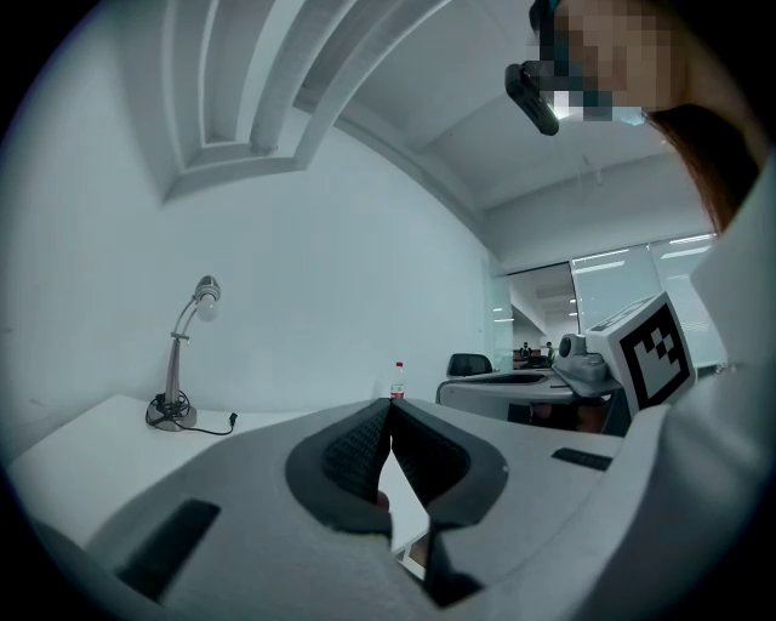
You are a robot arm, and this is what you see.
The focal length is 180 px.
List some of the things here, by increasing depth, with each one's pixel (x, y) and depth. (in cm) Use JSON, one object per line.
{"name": "plastic bottle with red cap", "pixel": [398, 383], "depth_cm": 80.4}
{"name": "black office chair", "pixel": [461, 364], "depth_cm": 130.1}

